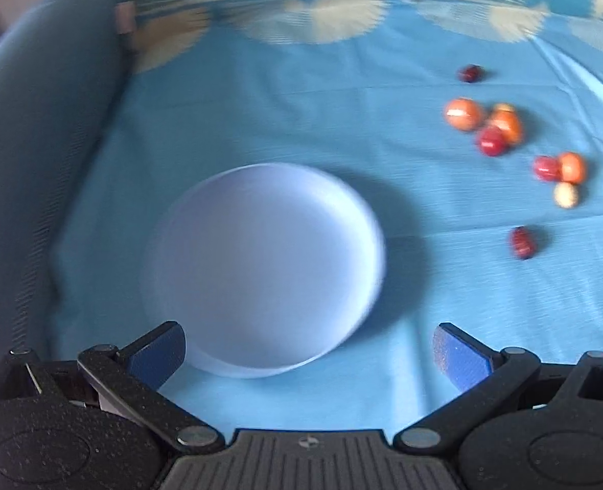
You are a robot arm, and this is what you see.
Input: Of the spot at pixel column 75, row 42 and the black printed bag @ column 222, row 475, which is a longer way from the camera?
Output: I don't see any black printed bag in this image.
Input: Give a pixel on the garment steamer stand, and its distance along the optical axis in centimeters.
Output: I'd need a view that shows the garment steamer stand, and this one doesn't.
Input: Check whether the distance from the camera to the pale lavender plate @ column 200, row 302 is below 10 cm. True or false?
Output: False.
